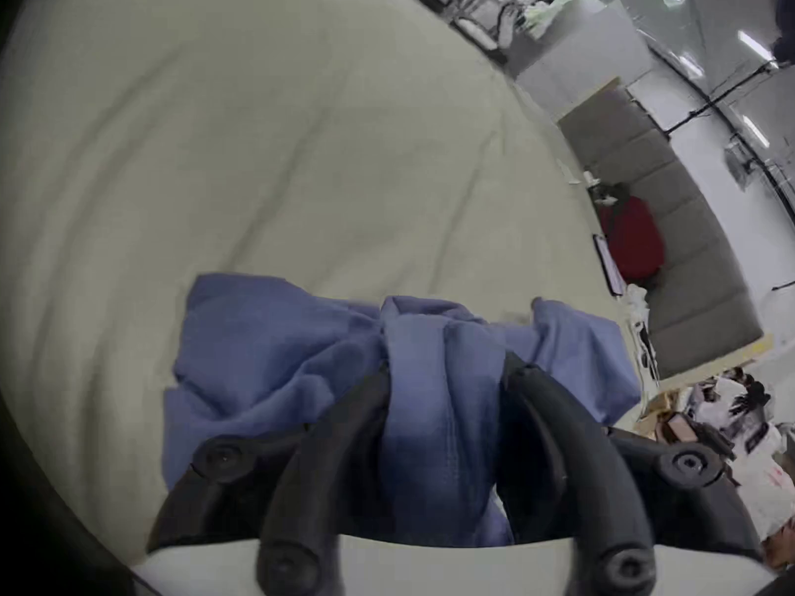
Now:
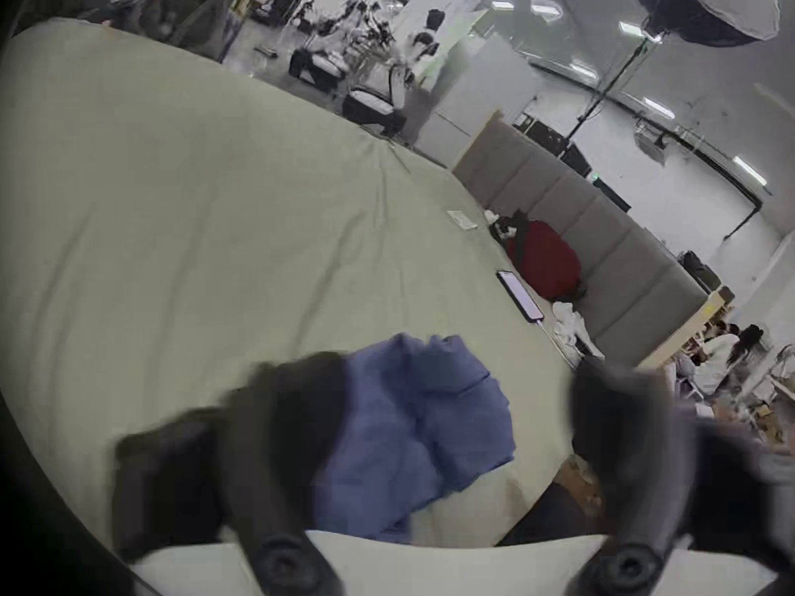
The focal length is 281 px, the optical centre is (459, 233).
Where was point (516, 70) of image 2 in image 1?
[630, 43]
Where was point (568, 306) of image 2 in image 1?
[643, 292]
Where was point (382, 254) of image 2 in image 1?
[509, 181]
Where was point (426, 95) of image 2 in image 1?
[533, 41]
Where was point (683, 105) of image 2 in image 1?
[780, 139]
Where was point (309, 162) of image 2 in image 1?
[441, 67]
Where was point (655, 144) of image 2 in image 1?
[742, 166]
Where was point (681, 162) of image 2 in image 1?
[761, 194]
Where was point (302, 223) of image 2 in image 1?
[439, 122]
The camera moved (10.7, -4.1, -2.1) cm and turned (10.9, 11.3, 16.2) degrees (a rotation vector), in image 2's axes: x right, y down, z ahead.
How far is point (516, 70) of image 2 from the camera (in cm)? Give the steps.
In image 1: (630, 43)
Lens distortion: too large to triangulate
Depth by eye: about 297.9 cm
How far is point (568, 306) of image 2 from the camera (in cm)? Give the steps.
In image 1: (643, 292)
Lens distortion: too large to triangulate
Depth by eye: about 75.4 cm
